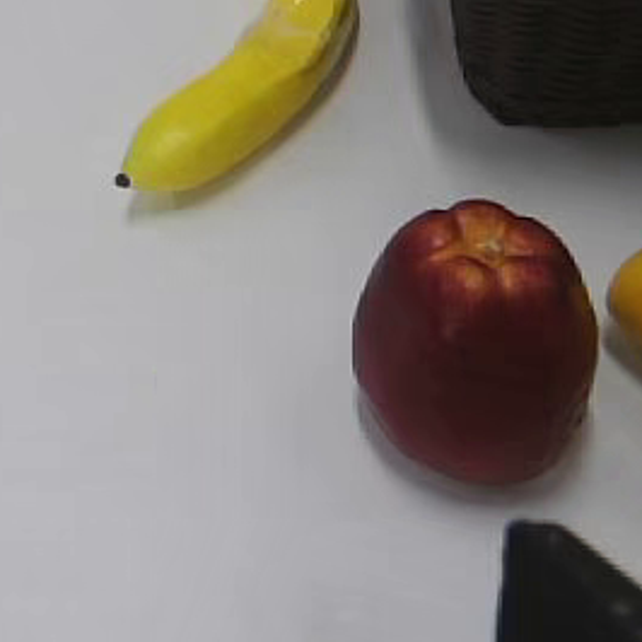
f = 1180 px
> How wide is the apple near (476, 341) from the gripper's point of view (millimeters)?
~68mm
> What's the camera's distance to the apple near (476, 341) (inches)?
~12.6in
